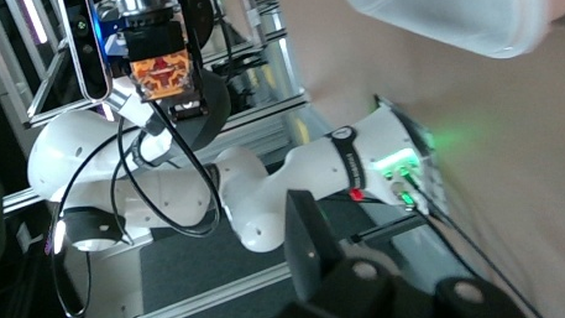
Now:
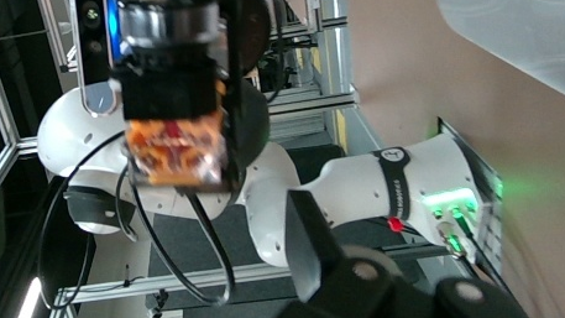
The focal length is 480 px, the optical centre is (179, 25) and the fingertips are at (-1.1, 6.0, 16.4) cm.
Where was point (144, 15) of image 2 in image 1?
out of view
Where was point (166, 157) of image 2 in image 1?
[159, 81]
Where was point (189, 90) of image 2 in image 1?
[167, 36]
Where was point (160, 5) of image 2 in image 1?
out of view
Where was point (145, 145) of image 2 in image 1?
[145, 76]
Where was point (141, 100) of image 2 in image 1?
[139, 48]
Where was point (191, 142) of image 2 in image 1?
[173, 69]
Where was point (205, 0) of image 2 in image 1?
out of view
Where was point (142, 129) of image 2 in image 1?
[142, 66]
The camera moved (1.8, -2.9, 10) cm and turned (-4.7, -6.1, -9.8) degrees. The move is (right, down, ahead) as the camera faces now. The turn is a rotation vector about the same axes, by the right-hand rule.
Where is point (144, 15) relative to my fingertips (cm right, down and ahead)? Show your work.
In image 1: out of view, so can't triangulate
Depth ≈ 17.0 cm
Right of the camera = (x − centre x) × depth / focal length = (144 − 179) × 17.0 / 480 = -1.2 cm
Down from the camera = (y − centre y) × depth / focal length = (15 − 25) × 17.0 / 480 = -0.4 cm
Offset = (right, down, depth) − fingertips = (-1.2, -0.4, 17.0) − (-1.1, 6.0, 16.4) = (-0.1, -6.4, 0.6) cm
Is that point where the fingertips would close? no
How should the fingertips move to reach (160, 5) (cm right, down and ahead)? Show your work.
In image 1: out of view, so can't triangulate
Depth ≈ 17.0 cm
Right of the camera = (x − centre x) × depth / focal length = (160 − 179) × 17.0 / 480 = -0.7 cm
Down from the camera = (y − centre y) × depth / focal length = (5 − 25) × 17.0 / 480 = -0.7 cm
Offset = (right, down, depth) − fingertips = (-0.7, -0.7, 17.0) − (-1.1, 6.0, 16.4) = (0.4, -6.7, 0.6) cm
Is that point where the fingertips would close? no
